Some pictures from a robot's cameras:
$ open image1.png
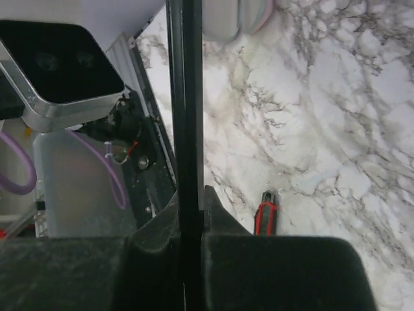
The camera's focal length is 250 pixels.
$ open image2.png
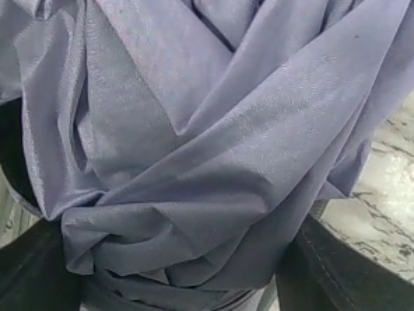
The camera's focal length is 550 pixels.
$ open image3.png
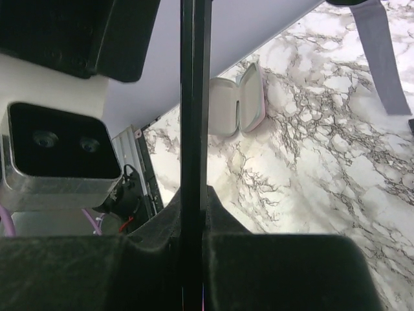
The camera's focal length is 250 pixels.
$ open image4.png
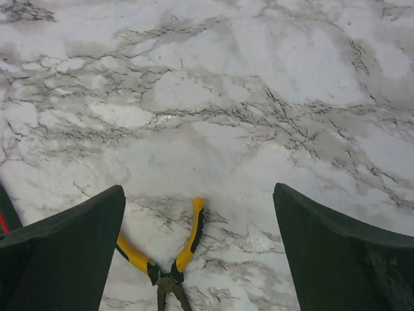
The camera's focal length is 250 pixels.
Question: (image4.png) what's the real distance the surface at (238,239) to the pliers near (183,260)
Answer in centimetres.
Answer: about 6.5 cm

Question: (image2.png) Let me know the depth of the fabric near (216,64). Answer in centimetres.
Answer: about 9.9 cm

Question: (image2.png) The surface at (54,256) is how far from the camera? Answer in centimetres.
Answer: about 11.3 cm

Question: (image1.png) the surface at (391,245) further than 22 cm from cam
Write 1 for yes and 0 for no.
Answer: 1

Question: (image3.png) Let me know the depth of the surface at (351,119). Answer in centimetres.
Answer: about 46.6 cm

